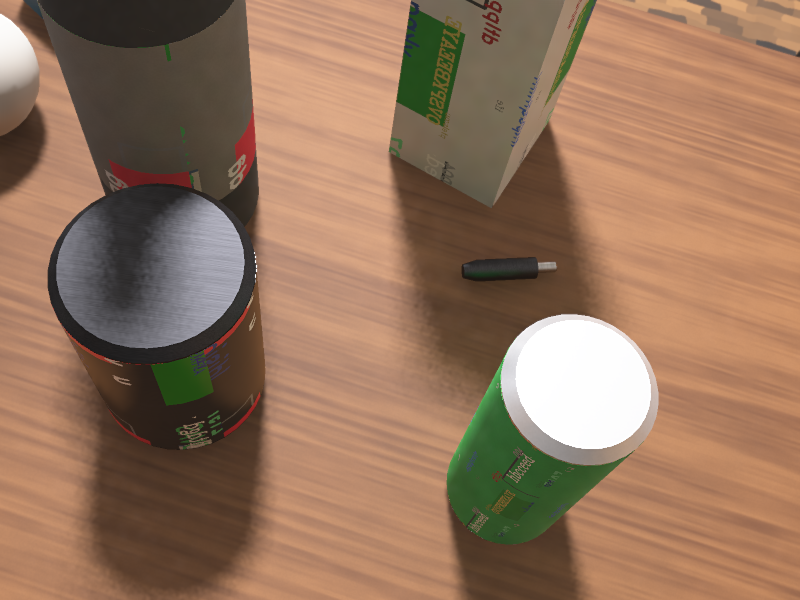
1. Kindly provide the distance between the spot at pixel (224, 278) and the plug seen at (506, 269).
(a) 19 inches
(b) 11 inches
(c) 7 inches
c
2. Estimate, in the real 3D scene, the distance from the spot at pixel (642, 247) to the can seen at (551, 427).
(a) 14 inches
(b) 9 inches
b
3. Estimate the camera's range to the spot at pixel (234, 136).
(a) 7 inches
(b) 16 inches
b
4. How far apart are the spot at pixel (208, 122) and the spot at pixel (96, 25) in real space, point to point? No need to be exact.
3 inches
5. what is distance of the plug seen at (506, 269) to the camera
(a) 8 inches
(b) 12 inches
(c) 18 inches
c
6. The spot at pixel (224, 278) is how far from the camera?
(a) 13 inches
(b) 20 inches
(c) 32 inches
a
